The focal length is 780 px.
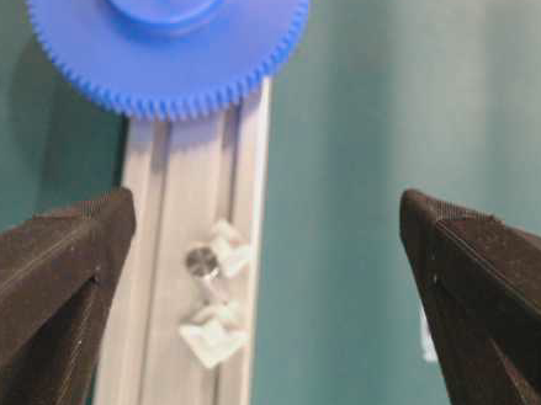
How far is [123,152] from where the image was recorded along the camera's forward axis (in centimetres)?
37.2

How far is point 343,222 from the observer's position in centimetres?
36.3

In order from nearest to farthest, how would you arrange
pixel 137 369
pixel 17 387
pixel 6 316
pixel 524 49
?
pixel 6 316, pixel 17 387, pixel 137 369, pixel 524 49

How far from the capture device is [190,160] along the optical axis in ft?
1.143

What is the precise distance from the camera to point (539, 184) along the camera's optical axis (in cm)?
36.5

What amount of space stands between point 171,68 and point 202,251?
7.8cm

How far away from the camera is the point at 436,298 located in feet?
0.472

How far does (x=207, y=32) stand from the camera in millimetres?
332

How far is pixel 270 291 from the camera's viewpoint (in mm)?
355

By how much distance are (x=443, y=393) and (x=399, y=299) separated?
0.044 meters

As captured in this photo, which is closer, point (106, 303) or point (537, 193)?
point (106, 303)

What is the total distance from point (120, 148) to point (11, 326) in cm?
27.3

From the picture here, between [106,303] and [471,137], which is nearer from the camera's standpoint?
[106,303]

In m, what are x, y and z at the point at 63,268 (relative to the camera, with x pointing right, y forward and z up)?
(-0.032, 0.124, -0.010)

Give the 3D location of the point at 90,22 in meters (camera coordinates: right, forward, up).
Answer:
(-0.076, 0.333, 0.076)

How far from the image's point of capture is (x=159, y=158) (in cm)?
35.0

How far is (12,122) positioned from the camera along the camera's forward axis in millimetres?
379

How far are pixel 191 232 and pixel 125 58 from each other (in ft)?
0.258

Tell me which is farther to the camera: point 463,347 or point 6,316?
point 463,347

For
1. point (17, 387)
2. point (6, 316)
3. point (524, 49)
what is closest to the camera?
point (6, 316)

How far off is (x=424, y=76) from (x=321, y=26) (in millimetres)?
59

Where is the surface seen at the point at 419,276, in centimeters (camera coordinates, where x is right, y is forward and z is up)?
(2.9, 15.4, -1.5)

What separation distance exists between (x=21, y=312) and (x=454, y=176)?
0.287 m
